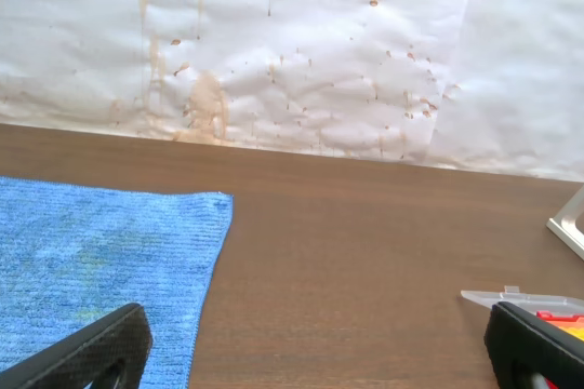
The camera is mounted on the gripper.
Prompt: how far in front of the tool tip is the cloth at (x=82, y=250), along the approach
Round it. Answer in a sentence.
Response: Only counting the approach direction, the cloth at (x=82, y=250) is forward of the fingertip plane by 19 centimeters.

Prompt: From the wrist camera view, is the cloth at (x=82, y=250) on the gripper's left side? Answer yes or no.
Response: Yes.

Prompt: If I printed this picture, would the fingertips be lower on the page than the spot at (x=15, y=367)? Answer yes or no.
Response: No.

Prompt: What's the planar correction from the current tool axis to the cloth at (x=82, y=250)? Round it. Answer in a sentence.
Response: Aligning the claw with the cloth at (x=82, y=250) in the end effector's frame takes 23 centimeters to the left and 12 centimeters down.

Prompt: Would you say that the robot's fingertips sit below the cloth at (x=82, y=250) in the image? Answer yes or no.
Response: Yes.

